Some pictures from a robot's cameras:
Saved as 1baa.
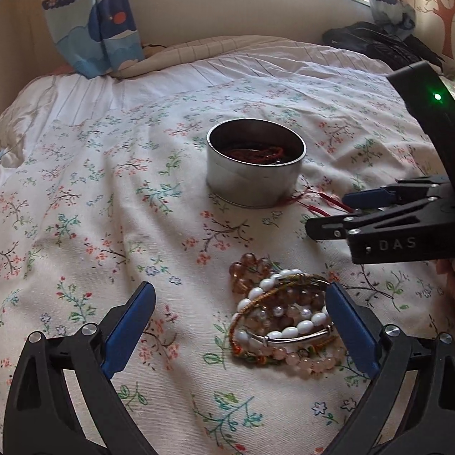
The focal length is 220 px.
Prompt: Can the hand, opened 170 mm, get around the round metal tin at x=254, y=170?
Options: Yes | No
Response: Yes

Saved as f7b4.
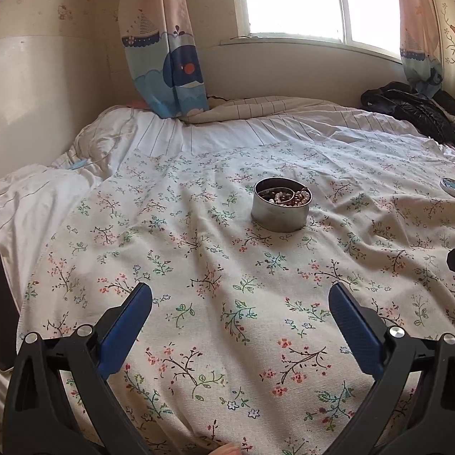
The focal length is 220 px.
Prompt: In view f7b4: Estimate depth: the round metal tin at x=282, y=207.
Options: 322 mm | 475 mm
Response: 322 mm

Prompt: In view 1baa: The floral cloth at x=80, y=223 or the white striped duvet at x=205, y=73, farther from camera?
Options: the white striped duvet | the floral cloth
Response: the white striped duvet

